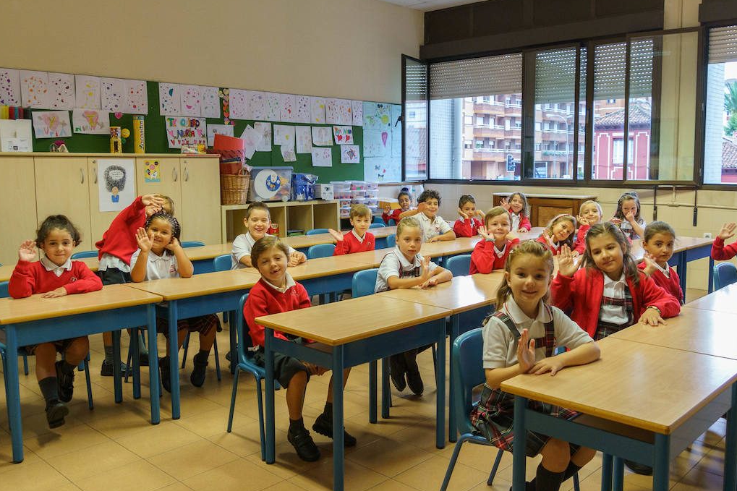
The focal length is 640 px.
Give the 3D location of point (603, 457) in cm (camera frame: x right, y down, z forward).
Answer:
(96, 87, 260)

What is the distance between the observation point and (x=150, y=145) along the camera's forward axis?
6.21m

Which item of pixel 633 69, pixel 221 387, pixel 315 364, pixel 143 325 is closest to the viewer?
pixel 315 364

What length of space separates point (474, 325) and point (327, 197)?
4.17 metres

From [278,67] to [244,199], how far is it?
65.2 inches

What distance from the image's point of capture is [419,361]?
4.49m

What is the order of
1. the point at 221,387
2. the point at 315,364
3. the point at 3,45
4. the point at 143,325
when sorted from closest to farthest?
1. the point at 315,364
2. the point at 143,325
3. the point at 221,387
4. the point at 3,45

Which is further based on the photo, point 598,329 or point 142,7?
point 142,7

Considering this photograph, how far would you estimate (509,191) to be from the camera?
810 centimetres

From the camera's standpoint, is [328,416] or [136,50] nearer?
[328,416]

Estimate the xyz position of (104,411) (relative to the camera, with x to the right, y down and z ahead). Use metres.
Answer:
(-1.42, 0.90, 3.60)

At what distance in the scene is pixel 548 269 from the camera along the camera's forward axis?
6.91ft

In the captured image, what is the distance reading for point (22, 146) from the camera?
5.20 meters

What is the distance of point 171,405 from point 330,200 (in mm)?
3971

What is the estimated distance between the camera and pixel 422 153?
29.4ft

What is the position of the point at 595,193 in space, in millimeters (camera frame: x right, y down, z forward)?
(2655, -609, 7371)

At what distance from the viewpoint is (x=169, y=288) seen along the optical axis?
3.45 meters

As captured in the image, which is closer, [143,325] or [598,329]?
[598,329]

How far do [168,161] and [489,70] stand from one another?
4434 mm

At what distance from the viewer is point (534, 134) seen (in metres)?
8.04

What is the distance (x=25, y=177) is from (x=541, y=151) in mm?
5668

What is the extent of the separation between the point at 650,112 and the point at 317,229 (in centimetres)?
385

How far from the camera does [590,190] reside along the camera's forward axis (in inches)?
292
